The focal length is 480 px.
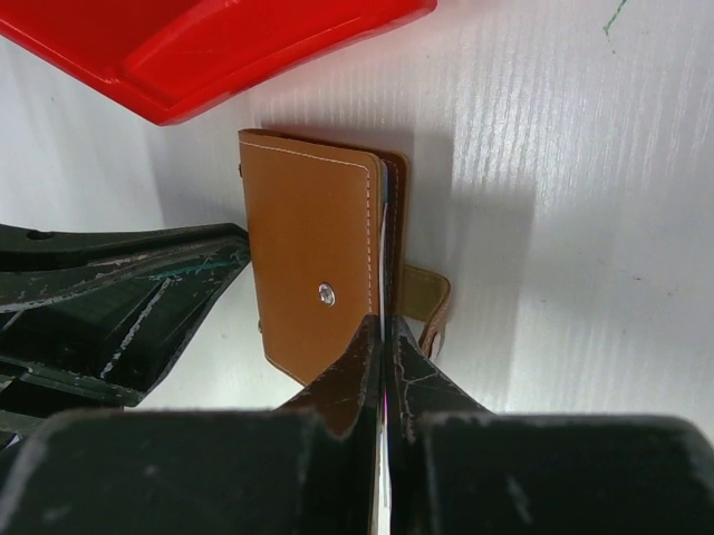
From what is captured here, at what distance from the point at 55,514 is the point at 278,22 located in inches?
5.02

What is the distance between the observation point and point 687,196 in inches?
4.58

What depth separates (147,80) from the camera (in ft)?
0.535

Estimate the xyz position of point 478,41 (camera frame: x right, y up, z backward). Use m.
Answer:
(0.035, 0.064, -0.135)

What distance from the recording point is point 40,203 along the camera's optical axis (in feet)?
1.145

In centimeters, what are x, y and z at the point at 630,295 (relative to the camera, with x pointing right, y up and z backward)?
(7.9, -0.8, -13.3)

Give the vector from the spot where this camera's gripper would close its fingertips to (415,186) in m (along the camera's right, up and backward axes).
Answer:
(0.012, 0.045, -0.014)

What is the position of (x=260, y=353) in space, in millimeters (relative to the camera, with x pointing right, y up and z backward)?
(-49, -45, -254)

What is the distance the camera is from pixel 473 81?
0.139m

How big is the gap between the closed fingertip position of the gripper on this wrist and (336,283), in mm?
33

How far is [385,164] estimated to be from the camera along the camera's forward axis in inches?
6.24

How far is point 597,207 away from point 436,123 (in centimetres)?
5.5

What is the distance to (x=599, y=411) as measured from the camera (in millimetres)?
150

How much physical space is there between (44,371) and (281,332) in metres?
0.087

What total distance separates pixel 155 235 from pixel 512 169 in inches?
5.69

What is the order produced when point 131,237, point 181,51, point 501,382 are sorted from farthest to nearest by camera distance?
point 131,237
point 501,382
point 181,51

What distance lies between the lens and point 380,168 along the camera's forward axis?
15.1 cm

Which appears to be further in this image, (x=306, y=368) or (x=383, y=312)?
(x=306, y=368)

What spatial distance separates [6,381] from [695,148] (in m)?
0.225

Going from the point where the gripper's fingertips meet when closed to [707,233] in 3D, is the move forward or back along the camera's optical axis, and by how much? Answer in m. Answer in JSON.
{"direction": "back", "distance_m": 0.033}

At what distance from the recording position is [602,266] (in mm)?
135

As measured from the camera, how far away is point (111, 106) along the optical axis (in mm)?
256

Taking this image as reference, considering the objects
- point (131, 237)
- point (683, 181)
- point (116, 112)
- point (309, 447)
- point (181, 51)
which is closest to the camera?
point (309, 447)

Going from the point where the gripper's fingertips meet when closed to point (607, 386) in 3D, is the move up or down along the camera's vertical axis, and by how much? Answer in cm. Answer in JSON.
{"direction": "down", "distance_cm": 2.0}

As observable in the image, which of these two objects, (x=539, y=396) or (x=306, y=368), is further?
(x=306, y=368)

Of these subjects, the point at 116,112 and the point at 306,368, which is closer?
the point at 306,368
